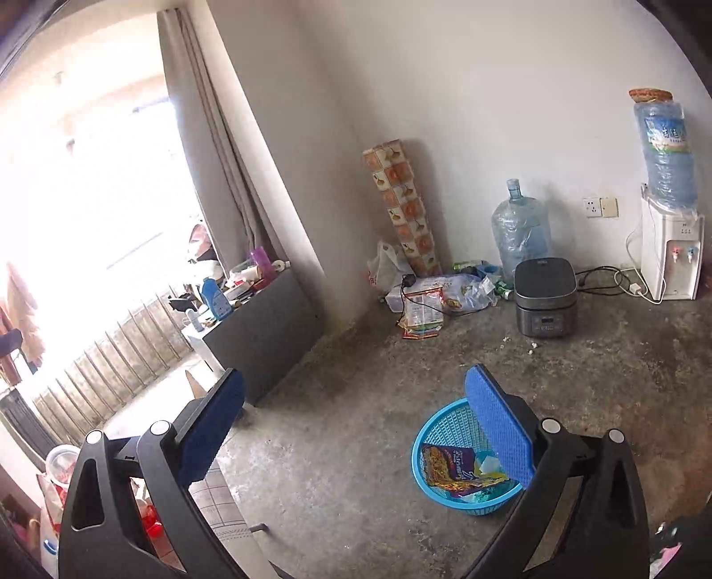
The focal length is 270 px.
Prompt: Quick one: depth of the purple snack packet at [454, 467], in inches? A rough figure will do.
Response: about 18 inches

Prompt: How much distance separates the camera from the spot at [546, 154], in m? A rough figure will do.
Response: about 0.85 metres

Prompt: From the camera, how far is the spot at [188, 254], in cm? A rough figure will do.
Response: about 155 centimetres

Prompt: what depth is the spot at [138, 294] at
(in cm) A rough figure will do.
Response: about 180 centimetres

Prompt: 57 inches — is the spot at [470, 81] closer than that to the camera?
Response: yes

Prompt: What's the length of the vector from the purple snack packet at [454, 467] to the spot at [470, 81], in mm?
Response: about 1406 millimetres

